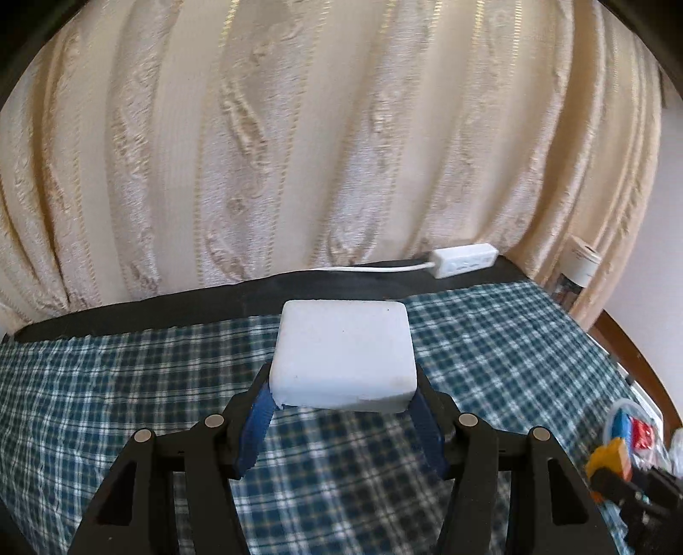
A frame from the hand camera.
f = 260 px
* **pixel x=380, y=181-pixel x=364, y=519 closer to camera:** Pixel x=364, y=519
* **pixel x=234, y=326 camera distance:** 30.5 centimetres
* **closer: pixel x=443, y=156 or pixel x=553, y=230:** Pixel x=443, y=156
* **depth to pixel x=281, y=521:** 14.9 centimetres
* **pixel x=540, y=419 depth:** 23.1 centimetres
* **pixel x=443, y=156 ↔ pixel x=364, y=519 distance:** 44.3 centimetres
